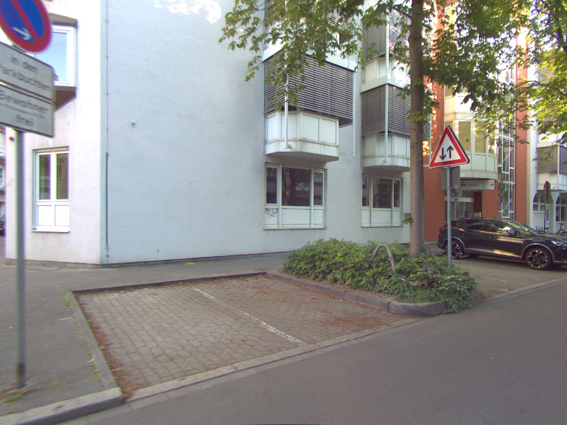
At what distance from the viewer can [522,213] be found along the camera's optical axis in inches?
961

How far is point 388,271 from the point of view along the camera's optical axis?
6.39 meters

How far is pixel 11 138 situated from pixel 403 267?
590 centimetres

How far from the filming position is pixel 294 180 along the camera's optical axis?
16037mm

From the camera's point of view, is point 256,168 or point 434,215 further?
point 434,215

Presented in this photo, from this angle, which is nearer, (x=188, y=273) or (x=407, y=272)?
(x=407, y=272)

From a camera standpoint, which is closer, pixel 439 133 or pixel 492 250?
pixel 439 133

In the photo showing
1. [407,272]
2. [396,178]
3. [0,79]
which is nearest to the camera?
[0,79]

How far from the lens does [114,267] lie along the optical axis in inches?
335

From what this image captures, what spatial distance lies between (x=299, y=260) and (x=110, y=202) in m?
4.93

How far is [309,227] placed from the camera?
1263cm

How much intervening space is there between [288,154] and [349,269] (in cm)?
598

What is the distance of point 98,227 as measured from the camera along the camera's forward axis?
28.3ft

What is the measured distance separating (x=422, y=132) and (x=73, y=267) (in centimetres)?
856

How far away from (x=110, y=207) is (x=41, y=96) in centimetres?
603

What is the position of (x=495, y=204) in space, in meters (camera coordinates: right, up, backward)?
(14.31, 0.50, -23.35)

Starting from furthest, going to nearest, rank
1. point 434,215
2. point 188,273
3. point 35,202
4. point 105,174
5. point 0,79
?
point 434,215
point 35,202
point 105,174
point 188,273
point 0,79

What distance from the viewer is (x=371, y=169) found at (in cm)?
1462

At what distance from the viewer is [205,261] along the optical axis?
9891 millimetres

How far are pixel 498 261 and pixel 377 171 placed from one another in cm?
560

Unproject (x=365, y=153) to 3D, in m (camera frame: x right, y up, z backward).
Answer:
(3.32, 2.27, -14.01)

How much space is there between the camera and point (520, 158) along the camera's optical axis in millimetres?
24301

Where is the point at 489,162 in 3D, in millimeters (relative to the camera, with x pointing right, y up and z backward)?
(10964, 2591, -18460)
